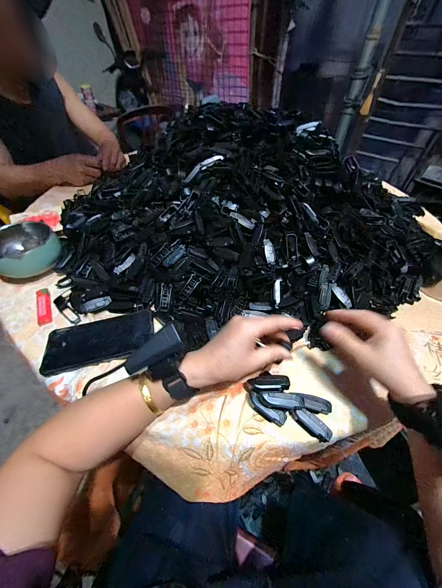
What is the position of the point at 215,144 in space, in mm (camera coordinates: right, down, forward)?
(-11, -301, 467)

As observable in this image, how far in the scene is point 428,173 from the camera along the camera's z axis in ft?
5.611

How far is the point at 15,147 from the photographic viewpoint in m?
0.862

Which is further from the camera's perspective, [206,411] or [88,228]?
[88,228]

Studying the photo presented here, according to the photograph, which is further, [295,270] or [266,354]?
[295,270]

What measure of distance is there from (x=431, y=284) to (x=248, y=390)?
0.437m

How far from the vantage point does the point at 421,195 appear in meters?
1.784

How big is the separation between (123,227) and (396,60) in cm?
253.8

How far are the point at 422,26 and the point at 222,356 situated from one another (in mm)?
2645

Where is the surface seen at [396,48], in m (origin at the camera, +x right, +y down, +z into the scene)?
(1.219, -1.705, 1.612)

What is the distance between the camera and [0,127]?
2.660ft

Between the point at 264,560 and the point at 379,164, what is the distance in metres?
2.865

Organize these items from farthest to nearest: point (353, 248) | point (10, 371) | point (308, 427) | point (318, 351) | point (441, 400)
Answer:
point (10, 371)
point (353, 248)
point (318, 351)
point (308, 427)
point (441, 400)

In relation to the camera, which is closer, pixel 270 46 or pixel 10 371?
pixel 10 371

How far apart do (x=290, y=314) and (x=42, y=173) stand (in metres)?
0.834

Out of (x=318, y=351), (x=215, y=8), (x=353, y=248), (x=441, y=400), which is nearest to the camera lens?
(x=441, y=400)

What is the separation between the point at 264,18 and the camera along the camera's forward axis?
1.854m

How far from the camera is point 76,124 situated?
0.963 metres

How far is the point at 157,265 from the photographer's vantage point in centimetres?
41.8

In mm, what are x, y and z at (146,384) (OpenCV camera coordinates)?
(-87, 106, 272)

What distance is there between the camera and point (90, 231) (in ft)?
1.565

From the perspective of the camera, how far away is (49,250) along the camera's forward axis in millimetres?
450

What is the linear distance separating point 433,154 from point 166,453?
8.881 ft
